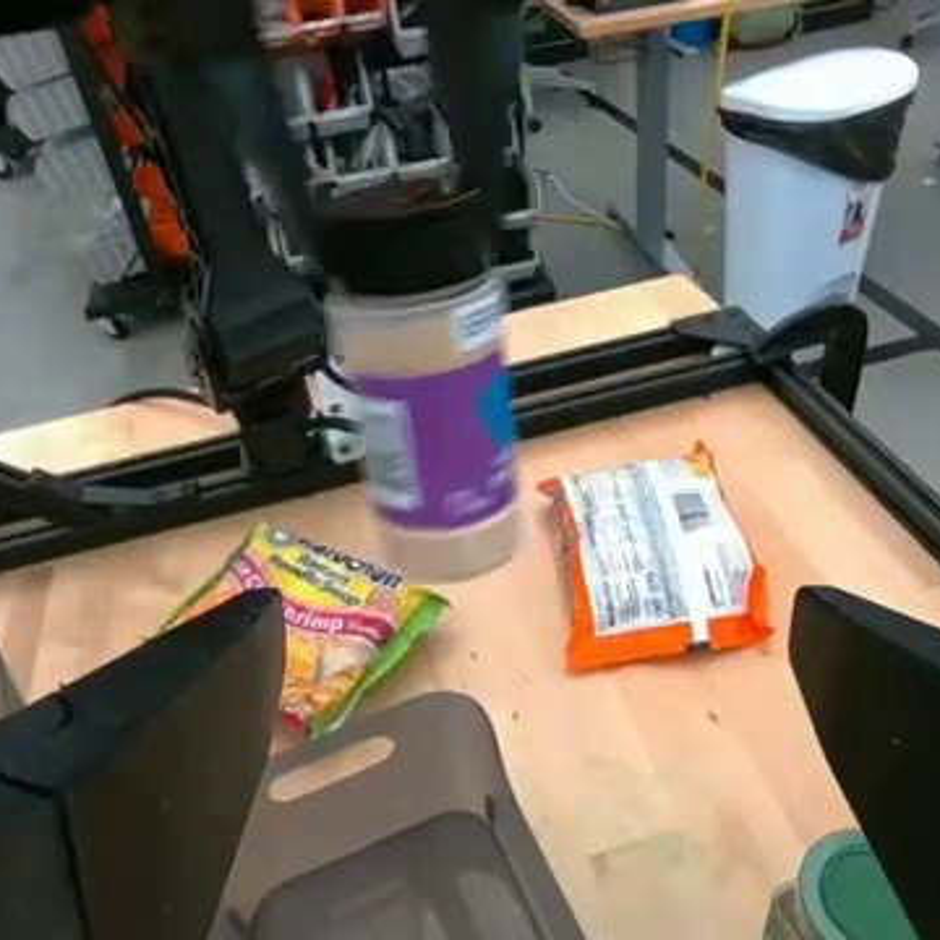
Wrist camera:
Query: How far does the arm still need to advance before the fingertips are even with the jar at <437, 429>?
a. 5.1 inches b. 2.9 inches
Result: a.
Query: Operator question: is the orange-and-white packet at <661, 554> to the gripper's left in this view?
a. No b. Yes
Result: a.
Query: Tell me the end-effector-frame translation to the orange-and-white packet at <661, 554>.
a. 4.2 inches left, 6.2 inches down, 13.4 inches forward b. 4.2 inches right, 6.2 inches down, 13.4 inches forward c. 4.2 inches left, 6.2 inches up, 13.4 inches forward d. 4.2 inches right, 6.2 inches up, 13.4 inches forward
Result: b.
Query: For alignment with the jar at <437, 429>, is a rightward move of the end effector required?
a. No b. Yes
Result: a.
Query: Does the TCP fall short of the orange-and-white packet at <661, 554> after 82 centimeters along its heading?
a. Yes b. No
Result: b.
